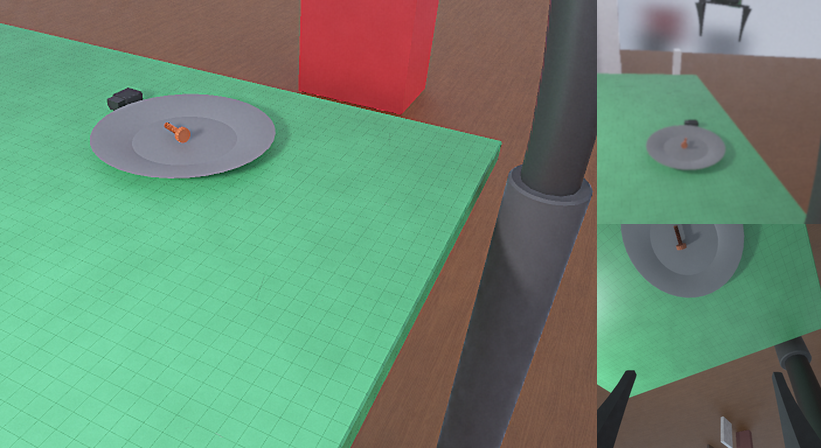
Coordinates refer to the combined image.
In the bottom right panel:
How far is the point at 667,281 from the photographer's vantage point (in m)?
0.412

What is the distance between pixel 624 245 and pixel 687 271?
0.409 feet

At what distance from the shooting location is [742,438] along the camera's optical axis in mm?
2460

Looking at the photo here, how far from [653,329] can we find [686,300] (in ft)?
0.429

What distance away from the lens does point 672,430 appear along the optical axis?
2.593 metres

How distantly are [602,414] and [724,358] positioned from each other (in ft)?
1.622

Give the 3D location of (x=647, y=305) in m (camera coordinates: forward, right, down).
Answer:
(0.467, -0.150, -0.075)

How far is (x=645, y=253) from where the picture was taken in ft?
1.237

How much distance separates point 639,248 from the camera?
1.213 ft

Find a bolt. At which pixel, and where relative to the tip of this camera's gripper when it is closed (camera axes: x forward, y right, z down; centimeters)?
[679,239], offset (23.1, -5.1, -20.2)

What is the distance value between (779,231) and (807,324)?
9.65 inches

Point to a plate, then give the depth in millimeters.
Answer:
(689,264), 392 millimeters

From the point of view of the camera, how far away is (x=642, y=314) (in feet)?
1.589

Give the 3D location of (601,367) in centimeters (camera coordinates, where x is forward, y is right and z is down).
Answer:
(63.1, -35.3, 10.2)

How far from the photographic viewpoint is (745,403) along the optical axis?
2084mm

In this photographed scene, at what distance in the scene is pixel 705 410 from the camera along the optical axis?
7.248 ft
